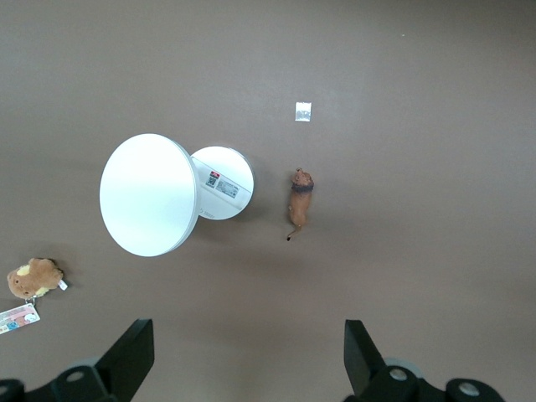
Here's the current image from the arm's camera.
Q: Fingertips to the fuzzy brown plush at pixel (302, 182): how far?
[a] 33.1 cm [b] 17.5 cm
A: a
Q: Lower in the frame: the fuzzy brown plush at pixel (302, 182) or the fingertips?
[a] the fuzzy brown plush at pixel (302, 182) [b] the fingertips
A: b
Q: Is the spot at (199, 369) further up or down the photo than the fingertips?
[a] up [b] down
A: b
